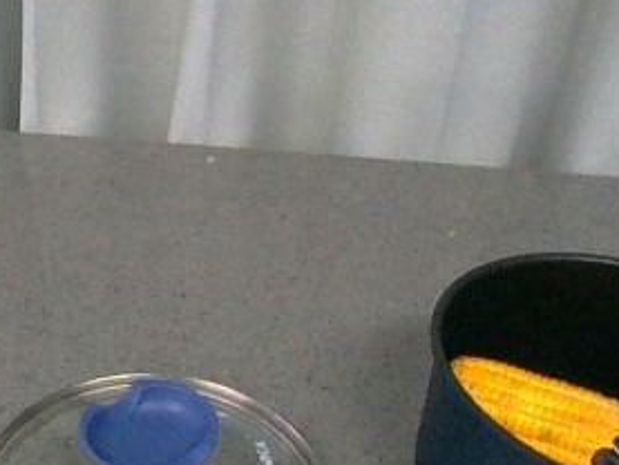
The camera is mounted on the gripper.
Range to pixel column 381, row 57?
It's roughly 0.720 m from the lens.

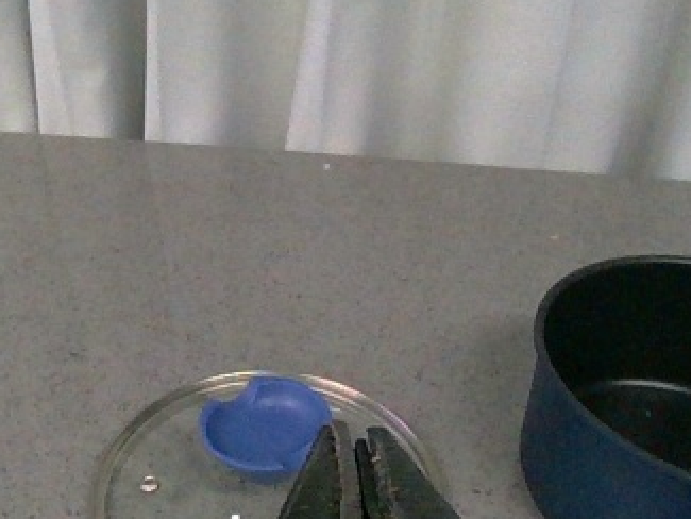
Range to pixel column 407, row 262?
It's roughly 0.605 m from the lens.

